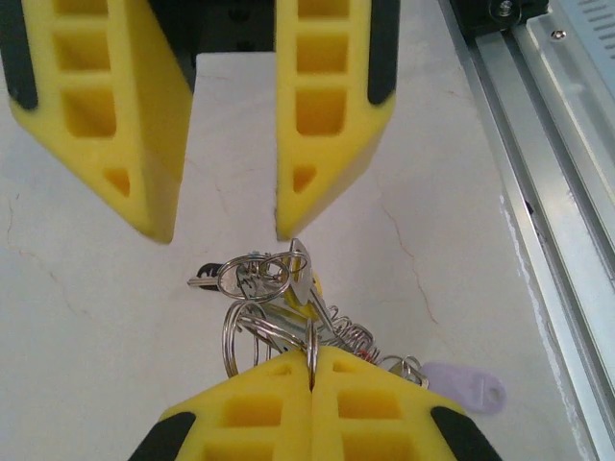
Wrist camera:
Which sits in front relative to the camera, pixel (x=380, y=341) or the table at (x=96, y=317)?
Pixel (x=380, y=341)
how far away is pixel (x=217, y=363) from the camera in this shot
Approximately 10.6 inches
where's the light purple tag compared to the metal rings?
to the right of them
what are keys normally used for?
opening and closing locks
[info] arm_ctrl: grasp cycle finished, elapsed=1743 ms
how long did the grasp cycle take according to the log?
1743 ms
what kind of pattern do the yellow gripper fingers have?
they have a row of squarish hollows running along them.
